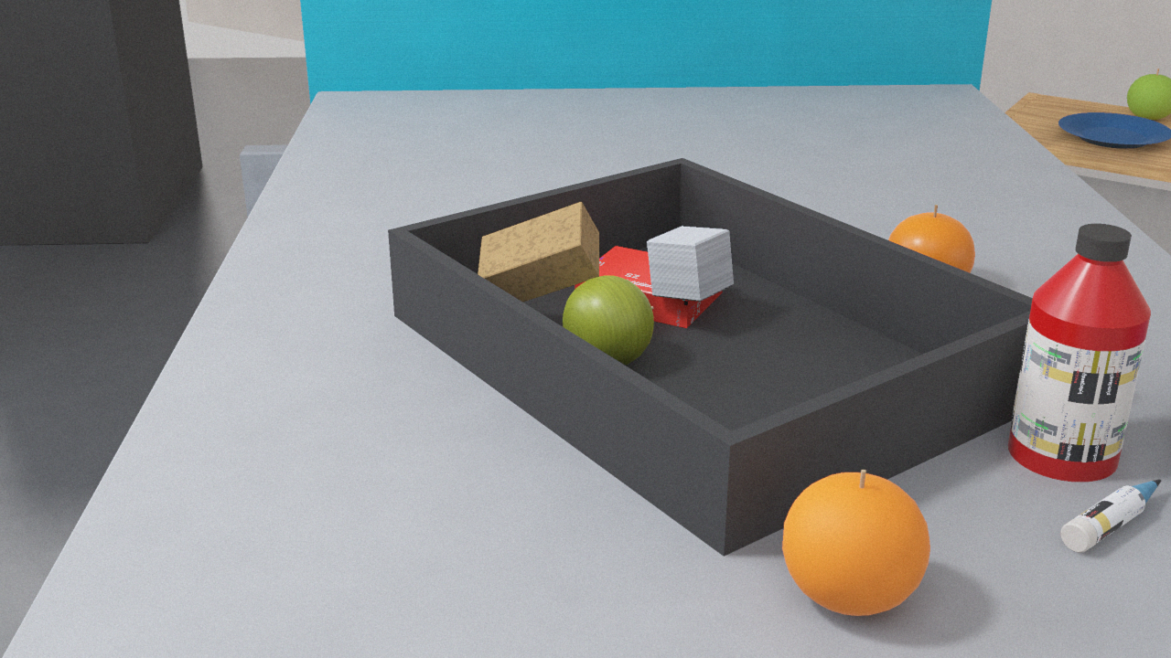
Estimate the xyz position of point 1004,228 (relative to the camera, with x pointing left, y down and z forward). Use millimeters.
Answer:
(-396, -96, 1198)

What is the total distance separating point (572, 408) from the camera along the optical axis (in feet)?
2.732

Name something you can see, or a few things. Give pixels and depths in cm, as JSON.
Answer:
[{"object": "bottle", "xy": [1080, 362], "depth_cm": 77.0}, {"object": "block", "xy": [690, 263], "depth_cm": 95.4}]

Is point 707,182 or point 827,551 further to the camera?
point 707,182

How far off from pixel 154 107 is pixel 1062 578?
321.9cm

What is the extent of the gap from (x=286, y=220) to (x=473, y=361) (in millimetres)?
374

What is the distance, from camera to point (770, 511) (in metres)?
0.746

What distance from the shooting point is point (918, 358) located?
0.796 metres

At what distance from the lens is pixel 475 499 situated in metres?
0.788

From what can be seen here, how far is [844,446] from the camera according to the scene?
30.21 inches

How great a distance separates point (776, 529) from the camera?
0.756 metres

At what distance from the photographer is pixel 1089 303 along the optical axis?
29.98 inches

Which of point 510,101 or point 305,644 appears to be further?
point 510,101

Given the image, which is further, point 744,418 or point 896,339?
point 896,339

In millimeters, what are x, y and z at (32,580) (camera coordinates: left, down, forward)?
(917, 418, 2101)

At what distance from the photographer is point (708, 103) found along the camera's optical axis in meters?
1.574

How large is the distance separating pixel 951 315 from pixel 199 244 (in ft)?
9.256

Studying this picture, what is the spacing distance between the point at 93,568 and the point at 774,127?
38.76 inches
